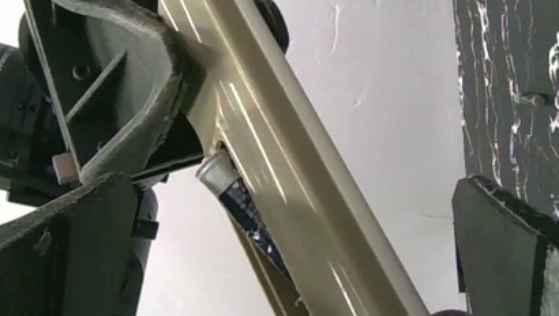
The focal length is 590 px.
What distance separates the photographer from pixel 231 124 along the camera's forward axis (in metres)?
0.148

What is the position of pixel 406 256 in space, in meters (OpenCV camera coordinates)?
(0.168, 0.128, 0.774)

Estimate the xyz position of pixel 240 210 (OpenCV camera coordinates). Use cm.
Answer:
(-0.9, 1.3, 14.9)

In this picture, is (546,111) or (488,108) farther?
(488,108)

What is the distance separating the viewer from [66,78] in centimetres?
21.2

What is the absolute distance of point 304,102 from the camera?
14.4cm

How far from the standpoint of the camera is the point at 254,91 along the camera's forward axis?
143mm

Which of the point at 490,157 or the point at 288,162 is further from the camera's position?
the point at 490,157

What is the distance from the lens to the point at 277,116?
0.460ft

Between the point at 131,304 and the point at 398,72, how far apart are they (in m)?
0.483

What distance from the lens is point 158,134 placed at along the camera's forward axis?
0.580 ft

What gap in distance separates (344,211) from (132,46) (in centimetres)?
8.0

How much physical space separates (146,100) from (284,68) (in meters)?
0.050

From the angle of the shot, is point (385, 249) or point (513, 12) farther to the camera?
point (513, 12)

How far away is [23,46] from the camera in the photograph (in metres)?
0.295

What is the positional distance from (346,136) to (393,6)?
17.2 cm

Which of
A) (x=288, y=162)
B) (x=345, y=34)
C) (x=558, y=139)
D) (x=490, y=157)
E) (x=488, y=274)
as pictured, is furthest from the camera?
(x=345, y=34)

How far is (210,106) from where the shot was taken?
0.154 m

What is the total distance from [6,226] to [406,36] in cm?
66.0

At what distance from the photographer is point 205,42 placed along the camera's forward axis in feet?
0.498

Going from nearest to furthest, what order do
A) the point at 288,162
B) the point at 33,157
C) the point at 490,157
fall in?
the point at 288,162 < the point at 33,157 < the point at 490,157

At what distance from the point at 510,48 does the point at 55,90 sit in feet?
1.486

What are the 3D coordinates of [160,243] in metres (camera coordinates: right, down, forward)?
(-0.145, 0.104, 0.749)
